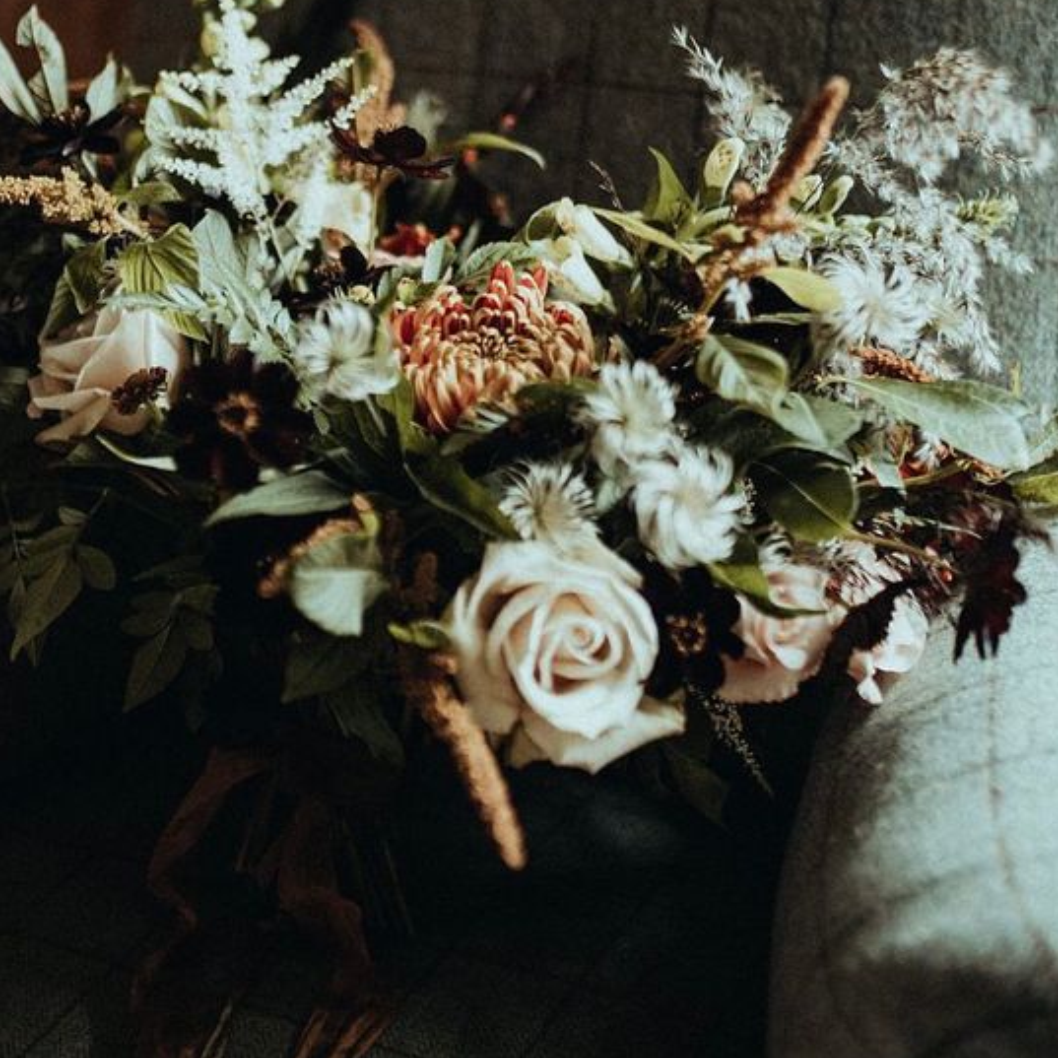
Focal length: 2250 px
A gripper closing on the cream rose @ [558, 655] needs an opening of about seven centimetres.
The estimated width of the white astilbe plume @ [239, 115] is eight centimetres.
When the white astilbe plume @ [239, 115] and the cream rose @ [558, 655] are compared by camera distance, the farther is the white astilbe plume.
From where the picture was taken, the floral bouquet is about seventy centimetres away.
